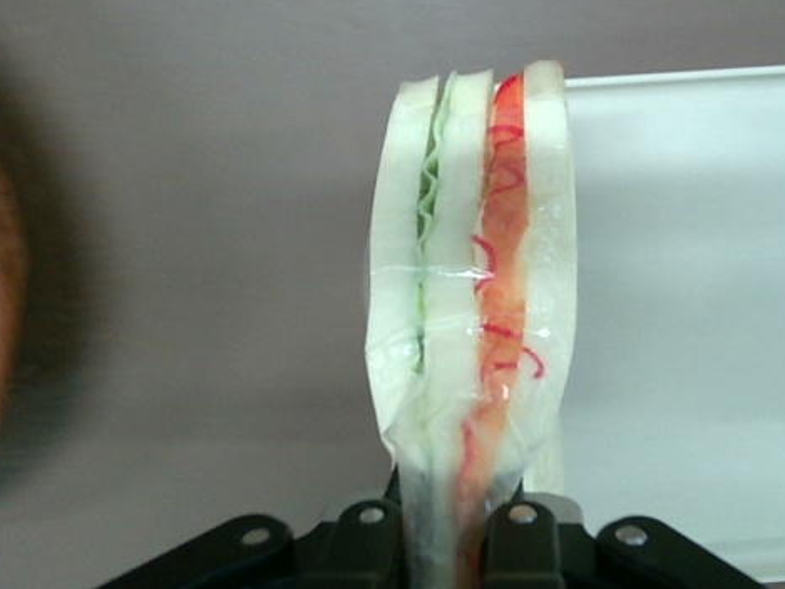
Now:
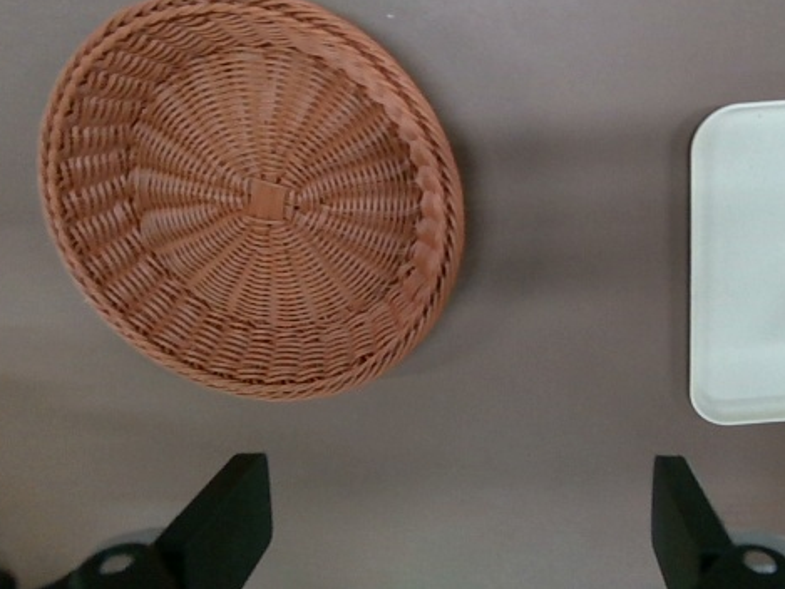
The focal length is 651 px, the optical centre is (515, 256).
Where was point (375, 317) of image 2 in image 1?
out of view
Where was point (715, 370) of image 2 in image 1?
hidden
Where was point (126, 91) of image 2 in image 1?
out of view
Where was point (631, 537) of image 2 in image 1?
out of view
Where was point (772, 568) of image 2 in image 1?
on the gripper
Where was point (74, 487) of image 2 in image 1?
out of view
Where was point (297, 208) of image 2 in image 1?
out of view
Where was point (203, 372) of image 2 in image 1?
out of view
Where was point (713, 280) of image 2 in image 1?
hidden
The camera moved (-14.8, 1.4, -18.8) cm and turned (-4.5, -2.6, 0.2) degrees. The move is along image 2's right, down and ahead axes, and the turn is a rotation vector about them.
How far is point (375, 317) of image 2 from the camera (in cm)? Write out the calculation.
In image 1: out of view, so can't triangulate
Depth by eye ≈ 49.8 cm
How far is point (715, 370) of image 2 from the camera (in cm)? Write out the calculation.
In image 1: hidden, so can't triangulate
Depth by eye ≈ 53.7 cm
